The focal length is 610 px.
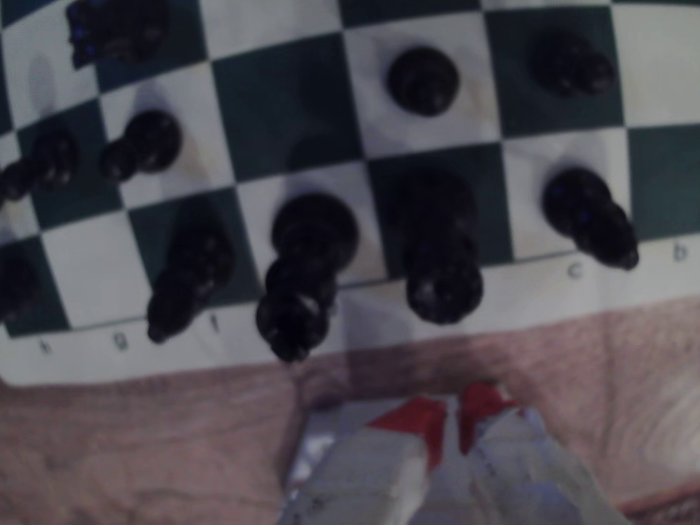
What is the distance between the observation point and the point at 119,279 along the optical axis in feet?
0.591

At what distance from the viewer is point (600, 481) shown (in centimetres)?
20.7

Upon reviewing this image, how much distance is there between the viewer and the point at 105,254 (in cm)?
17.7

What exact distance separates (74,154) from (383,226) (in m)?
0.098

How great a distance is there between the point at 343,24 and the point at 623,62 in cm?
7.7

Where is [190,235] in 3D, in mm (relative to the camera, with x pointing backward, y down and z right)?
(-170, -8, -47)

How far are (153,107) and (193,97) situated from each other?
0.013 metres

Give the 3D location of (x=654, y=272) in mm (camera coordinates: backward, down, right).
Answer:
(-169, 3, 95)

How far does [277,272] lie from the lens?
13.7 cm

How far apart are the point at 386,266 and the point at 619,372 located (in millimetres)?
89

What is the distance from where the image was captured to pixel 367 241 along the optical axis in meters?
0.170

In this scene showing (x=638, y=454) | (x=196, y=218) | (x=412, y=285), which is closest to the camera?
(x=412, y=285)

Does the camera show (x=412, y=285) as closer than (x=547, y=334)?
Yes

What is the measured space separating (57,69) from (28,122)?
2.1 cm

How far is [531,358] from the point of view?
0.604 feet

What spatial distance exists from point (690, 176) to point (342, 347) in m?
0.121

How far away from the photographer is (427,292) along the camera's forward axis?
117 mm

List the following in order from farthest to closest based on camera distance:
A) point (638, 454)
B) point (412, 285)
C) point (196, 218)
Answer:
point (638, 454)
point (196, 218)
point (412, 285)

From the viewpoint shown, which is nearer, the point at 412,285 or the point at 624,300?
the point at 412,285

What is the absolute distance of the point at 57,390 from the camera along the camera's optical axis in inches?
7.97

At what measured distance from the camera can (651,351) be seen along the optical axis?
0.181 metres

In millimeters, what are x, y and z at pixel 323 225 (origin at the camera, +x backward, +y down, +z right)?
(-156, -10, -7)
